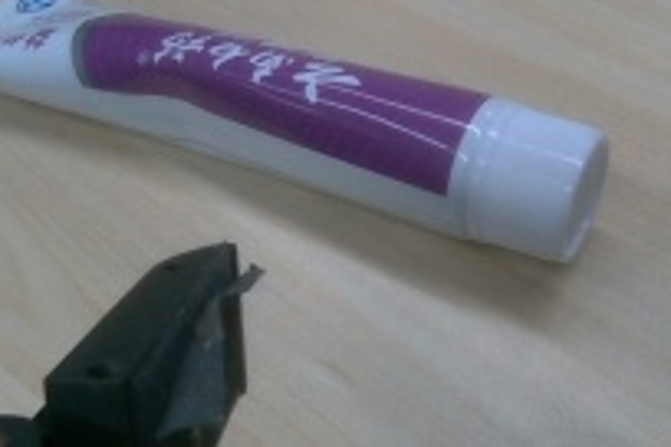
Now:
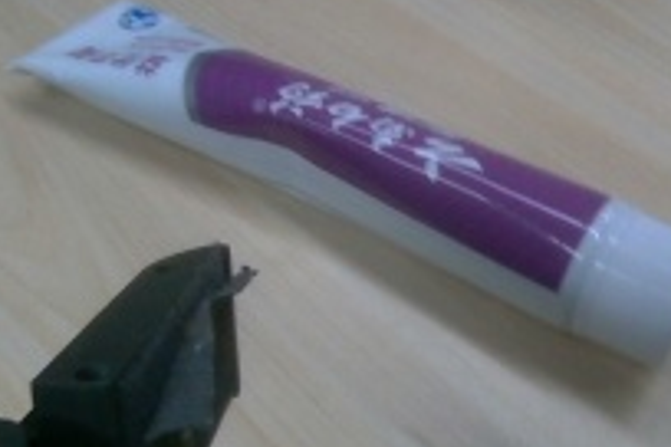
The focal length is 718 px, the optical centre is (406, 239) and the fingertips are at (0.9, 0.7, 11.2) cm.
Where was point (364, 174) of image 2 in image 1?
[251, 111]
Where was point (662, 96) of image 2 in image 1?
[567, 11]
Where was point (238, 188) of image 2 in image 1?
[143, 152]
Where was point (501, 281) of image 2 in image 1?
[393, 195]
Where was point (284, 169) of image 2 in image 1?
[180, 122]
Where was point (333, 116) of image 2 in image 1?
[214, 57]
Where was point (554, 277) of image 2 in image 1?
[440, 181]
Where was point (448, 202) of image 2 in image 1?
[332, 122]
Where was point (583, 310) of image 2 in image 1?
[474, 211]
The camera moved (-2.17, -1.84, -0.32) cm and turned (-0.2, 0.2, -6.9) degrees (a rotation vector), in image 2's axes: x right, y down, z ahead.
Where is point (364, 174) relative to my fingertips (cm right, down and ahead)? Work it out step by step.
In image 1: (251, 111)
Lens distortion: small
Corrected for the turn = (251, 111) rotated by (0.2, -0.2, 6.9) degrees = (265, 90)
Parallax in x = 265 - 364 = -99 px
Pixels from centre = 265 - 406 = -141 px
Depth = (focal length * move right - pixels from centre * move ahead) / parallax = (718 * (-2.17) - (-141) * (-0.32)) / (-99) = (-1558.06 - 45.12) / (-99) = -1603.18 / (-99) = 16.2 cm
Right of the camera = (x - centre x) * depth / focal length = (364 - 406) * 16.2 / 718 = -0.9 cm
Down from the camera = (y - centre y) * depth / focal length = (174 - 239) * 16.2 / 718 = -1.5 cm
From the fingertips = (right, down, depth) - fingertips = (-0.9, -1.5, 16.2) - (0.9, 0.7, 11.2) = (-1.8, -2.2, 5.0) cm
Between the fingers? no
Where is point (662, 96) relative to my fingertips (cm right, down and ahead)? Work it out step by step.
In image 1: (567, 11)
Lens distortion: small
Corrected for the turn = (567, 11) rotated by (0.2, -0.2, 6.9) degrees = (591, 29)
Parallax in x = 591 - 662 = -71 px
Pixels from centre = 591 - 406 = 185 px
Depth = (focal length * move right - pixels from centre * move ahead) / parallax = (718 * (-2.17) - 185 * (-0.32)) / (-71) = (-1558.06 - (-59.2)) / (-71) = -1498.86 / (-71) = 21.1 cm
Right of the camera = (x - centre x) * depth / focal length = (662 - 406) * 21.1 / 718 = 7.5 cm
Down from the camera = (y - centre y) * depth / focal length = (96 - 239) * 21.1 / 718 = -4.2 cm
From the fingertips = (right, down, depth) - fingertips = (7.5, -4.2, 21.1) - (0.9, 0.7, 11.2) = (6.6, -4.9, 9.9) cm
Between the fingers? no
